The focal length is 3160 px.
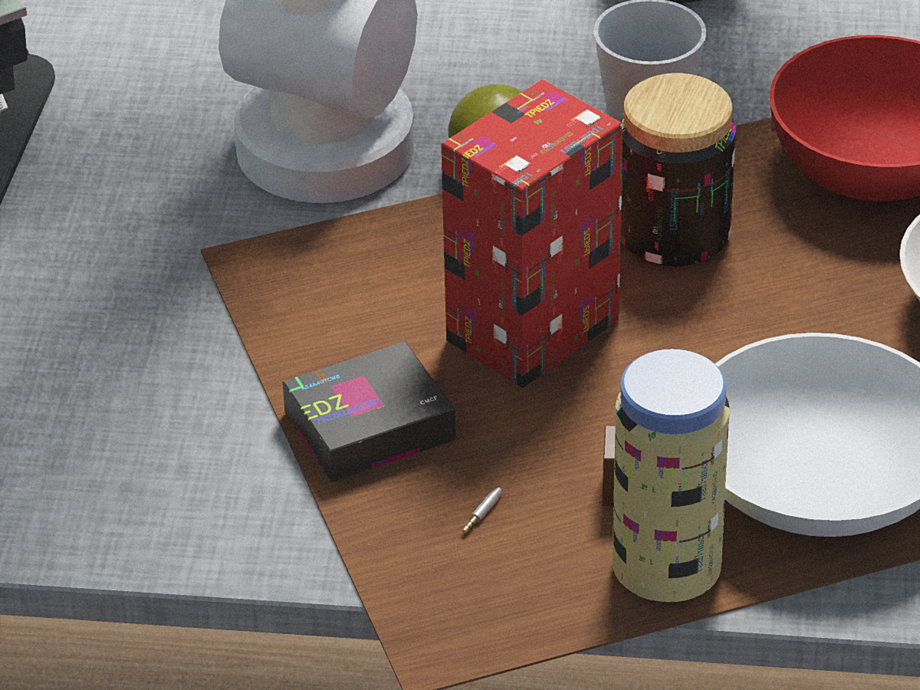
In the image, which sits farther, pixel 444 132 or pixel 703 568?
pixel 444 132

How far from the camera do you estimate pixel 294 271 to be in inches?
83.81

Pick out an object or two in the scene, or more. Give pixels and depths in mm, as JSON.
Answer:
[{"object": "cup", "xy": [645, 46], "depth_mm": 2241}, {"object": "bowl", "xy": [853, 115], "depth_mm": 2231}]

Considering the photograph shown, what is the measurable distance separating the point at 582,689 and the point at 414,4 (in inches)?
39.04

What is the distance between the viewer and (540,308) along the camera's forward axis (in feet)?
6.58

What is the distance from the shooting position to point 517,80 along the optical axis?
2.29 m

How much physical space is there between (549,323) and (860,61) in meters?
0.36

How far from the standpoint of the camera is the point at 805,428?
2.00 metres

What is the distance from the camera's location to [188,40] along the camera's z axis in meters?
2.34

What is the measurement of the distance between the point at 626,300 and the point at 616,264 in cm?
5.6

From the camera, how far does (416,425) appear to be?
6.480ft

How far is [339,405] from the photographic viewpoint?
198.6 centimetres

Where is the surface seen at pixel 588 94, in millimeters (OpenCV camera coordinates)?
(93, -180, 2277)

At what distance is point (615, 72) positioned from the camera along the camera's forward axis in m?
2.18

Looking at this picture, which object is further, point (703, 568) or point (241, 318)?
point (241, 318)

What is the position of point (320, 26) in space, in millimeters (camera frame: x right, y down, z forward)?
(-94, -213, 2112)

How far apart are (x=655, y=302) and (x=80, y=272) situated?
0.39 meters
